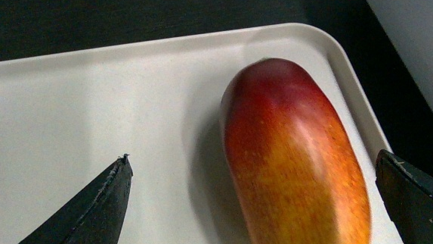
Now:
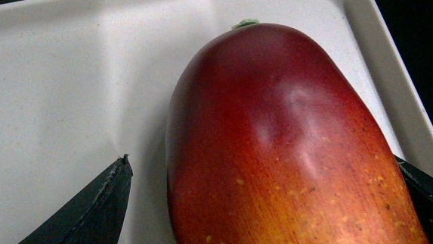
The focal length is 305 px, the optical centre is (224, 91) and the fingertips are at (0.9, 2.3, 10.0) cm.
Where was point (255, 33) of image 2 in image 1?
[271, 62]
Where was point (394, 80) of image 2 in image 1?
[358, 100]
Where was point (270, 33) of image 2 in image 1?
[281, 60]
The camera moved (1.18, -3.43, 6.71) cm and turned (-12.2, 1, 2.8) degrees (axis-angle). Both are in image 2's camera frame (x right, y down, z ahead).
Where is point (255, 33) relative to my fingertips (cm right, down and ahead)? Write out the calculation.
Match in image 1: (271, 62)
Lens distortion: small
Without the rotation = (271, 62) rotated by (12.2, -1, -2.8) degrees = (264, -8)
Disparity in y = -8 - 33 = -41 px
Pixels from centre = -8 - 91 = -99 px
Depth = (focal length * move down - pixels from centre * move ahead) / disparity = (305 * (-3.43) - (-99) * 6.71) / (-41) = (-1046.15 - (-664.29)) / (-41) = -381.86 / (-41) = 9.3 cm
Right of the camera = (x - centre x) * depth / focal length = (255 - 224) * 9.3 / 305 = 0.9 cm
Down from the camera = (y - centre y) * depth / focal length = (33 - 91) * 9.3 / 305 = -1.8 cm
From the fingertips = (right, down, depth) - fingertips = (0.9, -1.8, 9.3) - (0.9, 2.3, 10.0) = (0.0, -4.1, -0.7) cm
Between the fingers? no
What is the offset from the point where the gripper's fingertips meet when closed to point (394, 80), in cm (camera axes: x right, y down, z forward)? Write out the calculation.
Match in image 1: (358, 100)
Lens distortion: small
Without the rotation = (358, 100) rotated by (12.2, -1, -2.8) degrees = (353, 28)
Disparity in y = 28 - 80 = -52 px
Pixels from centre = 28 - 91 = -63 px
Depth = (focal length * move down - pixels from centre * move ahead) / disparity = (305 * (-3.43) - (-63) * 6.71) / (-52) = (-1046.15 - (-422.73)) / (-52) = -623.42 / (-52) = 12.0 cm
Right of the camera = (x - centre x) * depth / focal length = (394 - 224) * 12.0 / 305 = 6.7 cm
Down from the camera = (y - centre y) * depth / focal length = (80 - 91) * 12.0 / 305 = -0.4 cm
From the fingertips = (right, down, depth) - fingertips = (6.7, -0.4, 12.0) - (0.9, 2.3, 10.0) = (5.8, -2.7, 2.0) cm
Between the fingers? no
